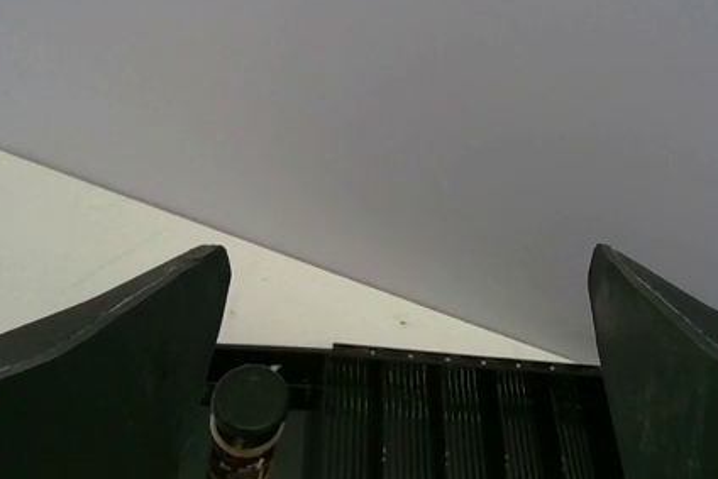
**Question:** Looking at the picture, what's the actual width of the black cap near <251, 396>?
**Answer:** around 3.9 centimeters

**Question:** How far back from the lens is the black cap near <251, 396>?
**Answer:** around 35.5 centimeters

